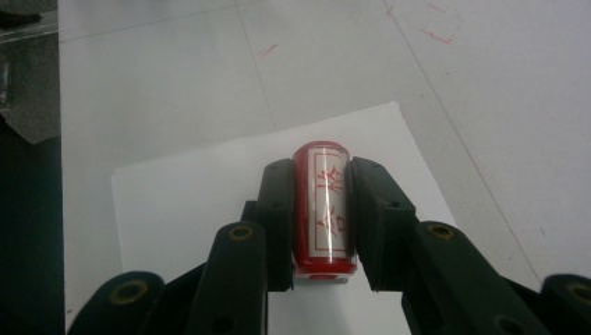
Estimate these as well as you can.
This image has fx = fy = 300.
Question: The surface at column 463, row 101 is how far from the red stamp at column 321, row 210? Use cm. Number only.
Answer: 12.7

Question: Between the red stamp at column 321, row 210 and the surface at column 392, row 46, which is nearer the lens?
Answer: red stamp at column 321, row 210

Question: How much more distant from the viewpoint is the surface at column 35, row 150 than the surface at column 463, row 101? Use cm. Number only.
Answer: 9.3

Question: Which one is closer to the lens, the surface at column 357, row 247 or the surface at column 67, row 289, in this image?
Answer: surface at column 357, row 247

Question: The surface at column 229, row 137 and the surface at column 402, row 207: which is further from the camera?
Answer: surface at column 229, row 137

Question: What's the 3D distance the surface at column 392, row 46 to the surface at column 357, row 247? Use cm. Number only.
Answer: 13.8

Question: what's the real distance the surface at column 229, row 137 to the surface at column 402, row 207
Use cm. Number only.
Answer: 10.5

